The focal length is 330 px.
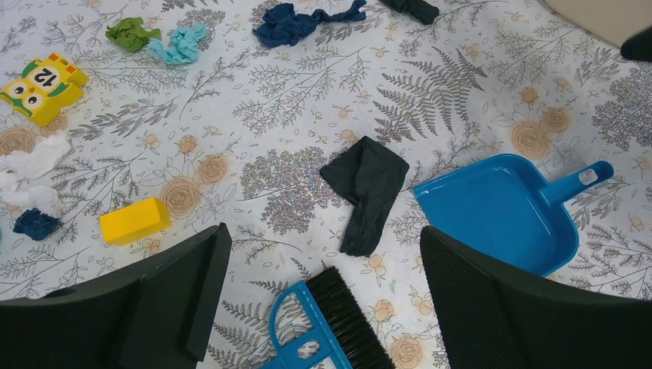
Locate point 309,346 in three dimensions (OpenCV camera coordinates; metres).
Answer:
(-0.016, 0.138, 0.288)

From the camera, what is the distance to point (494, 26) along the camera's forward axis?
1.292 ft

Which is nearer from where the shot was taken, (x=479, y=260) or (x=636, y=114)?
(x=479, y=260)

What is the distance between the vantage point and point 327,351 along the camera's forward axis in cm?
28.2

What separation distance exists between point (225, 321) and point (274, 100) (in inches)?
8.87

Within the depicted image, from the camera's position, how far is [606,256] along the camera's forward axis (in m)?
0.318

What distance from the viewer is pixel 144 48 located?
0.372 meters

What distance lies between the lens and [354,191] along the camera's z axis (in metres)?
0.322

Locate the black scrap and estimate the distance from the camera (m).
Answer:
(368,188), 0.312 m

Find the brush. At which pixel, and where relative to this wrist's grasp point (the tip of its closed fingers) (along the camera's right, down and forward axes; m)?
[339,324], offset (0.013, 0.100, 0.138)

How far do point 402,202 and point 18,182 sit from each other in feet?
1.229

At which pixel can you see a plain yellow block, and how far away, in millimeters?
[134,220], 289 millimeters

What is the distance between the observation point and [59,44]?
37.0 centimetres

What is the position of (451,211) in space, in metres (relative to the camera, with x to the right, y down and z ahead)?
(0.122, 0.023, 0.325)

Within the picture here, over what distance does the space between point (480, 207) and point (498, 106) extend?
12.1 cm

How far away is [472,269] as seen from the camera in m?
0.094

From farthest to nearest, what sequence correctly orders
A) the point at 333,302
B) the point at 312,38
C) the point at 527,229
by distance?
the point at 312,38 → the point at 527,229 → the point at 333,302

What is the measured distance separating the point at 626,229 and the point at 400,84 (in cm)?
27.0

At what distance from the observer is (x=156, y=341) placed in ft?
0.284

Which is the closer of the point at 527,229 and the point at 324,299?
the point at 324,299
